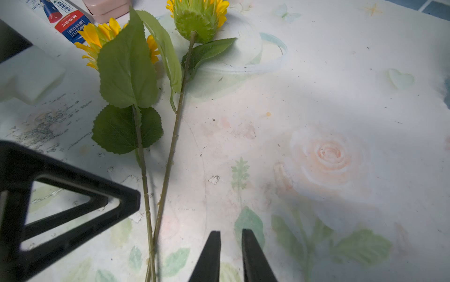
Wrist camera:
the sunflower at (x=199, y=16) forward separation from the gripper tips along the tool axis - 19.3 cm
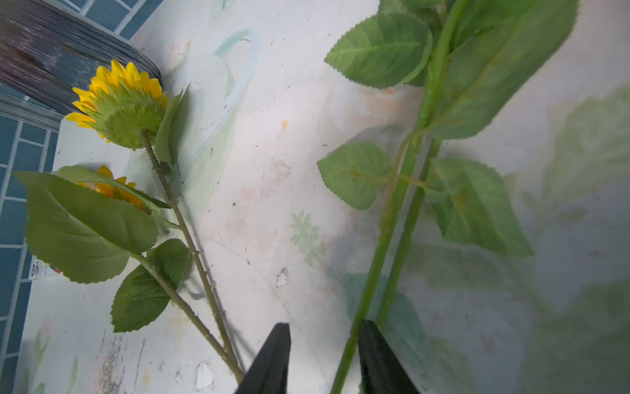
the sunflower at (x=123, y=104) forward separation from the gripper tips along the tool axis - 16.2 cm
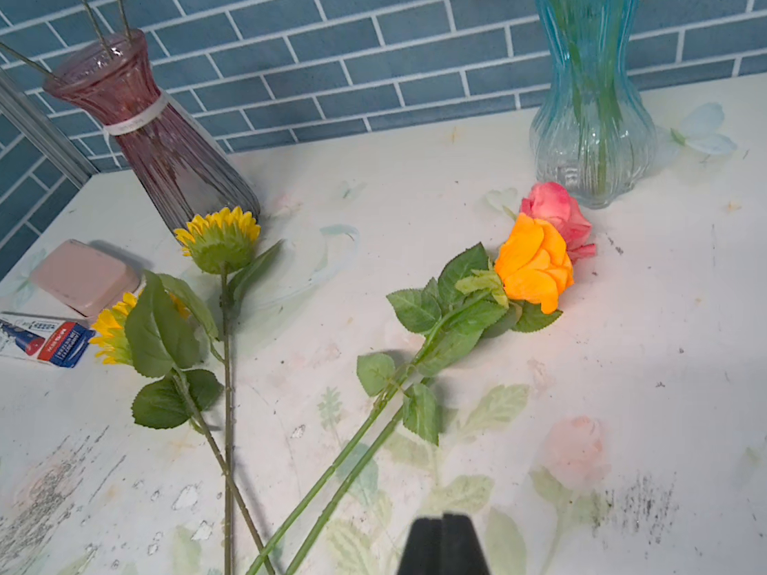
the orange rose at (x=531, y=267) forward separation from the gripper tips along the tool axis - 25.5 cm
